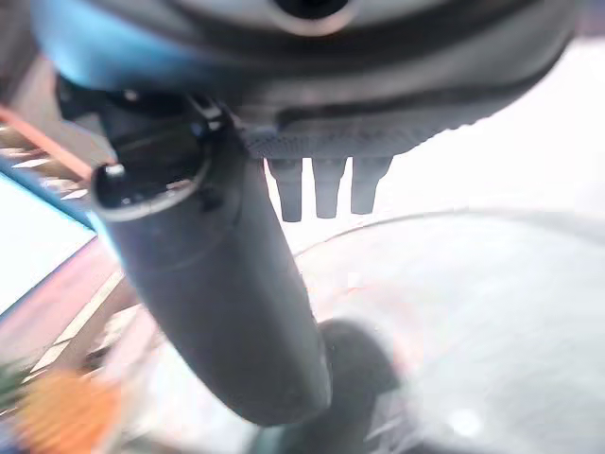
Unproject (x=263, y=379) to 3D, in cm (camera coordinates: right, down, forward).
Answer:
(-1.1, 4.3, 8.5)

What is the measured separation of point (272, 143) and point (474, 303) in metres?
0.244

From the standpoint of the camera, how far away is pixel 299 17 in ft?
0.138

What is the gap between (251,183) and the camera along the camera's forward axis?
6.5cm

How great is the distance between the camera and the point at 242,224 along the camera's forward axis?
0.063m

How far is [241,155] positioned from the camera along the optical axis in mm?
62

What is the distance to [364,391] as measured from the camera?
19.7 cm

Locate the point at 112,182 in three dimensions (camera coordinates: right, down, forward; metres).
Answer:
(-0.041, -0.012, 0.061)

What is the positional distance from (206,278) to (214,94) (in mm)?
37

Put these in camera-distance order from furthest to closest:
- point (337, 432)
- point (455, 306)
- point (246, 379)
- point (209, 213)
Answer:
1. point (455, 306)
2. point (337, 432)
3. point (246, 379)
4. point (209, 213)

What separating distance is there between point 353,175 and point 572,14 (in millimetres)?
69

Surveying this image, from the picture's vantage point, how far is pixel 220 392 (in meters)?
0.086

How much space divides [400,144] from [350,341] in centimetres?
19.8

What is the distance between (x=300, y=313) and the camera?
86 mm

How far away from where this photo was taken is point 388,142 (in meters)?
0.069

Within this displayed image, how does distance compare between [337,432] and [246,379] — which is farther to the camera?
[337,432]

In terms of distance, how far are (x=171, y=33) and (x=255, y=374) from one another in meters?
0.081

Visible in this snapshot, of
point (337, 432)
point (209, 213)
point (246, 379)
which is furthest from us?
point (337, 432)

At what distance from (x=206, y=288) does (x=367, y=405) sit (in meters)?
0.174

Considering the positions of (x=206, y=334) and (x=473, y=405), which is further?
(x=473, y=405)

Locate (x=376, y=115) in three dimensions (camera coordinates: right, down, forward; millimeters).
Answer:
(16, -25, 59)

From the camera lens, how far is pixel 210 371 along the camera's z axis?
0.264ft
